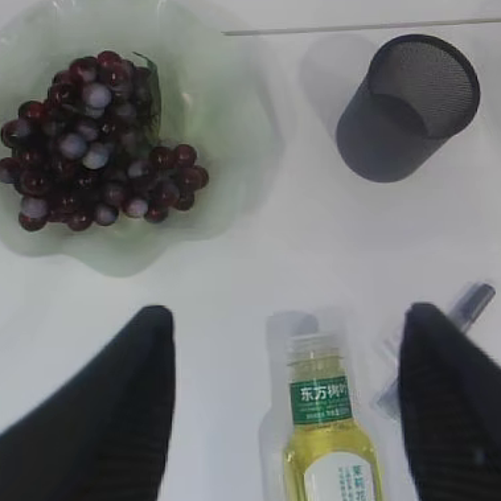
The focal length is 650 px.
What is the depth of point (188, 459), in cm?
45.7
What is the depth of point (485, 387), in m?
0.09
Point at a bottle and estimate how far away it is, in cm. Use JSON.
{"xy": [331, 456], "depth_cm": 41.6}
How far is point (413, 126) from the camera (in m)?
0.56
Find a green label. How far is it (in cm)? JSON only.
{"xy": [319, 401], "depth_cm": 43.5}
